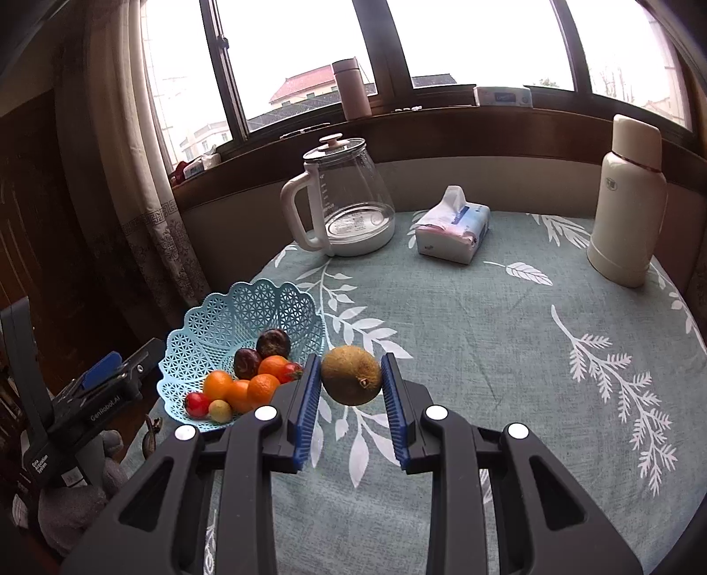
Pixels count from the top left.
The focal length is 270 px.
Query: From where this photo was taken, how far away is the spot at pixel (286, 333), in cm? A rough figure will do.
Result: 34
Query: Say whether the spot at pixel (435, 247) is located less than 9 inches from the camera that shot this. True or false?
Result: false
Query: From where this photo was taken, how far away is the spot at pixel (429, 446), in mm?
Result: 66
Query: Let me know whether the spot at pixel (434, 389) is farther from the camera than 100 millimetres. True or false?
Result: true
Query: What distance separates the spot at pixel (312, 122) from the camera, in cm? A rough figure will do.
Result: 68
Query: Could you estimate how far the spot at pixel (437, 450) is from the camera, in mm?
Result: 65
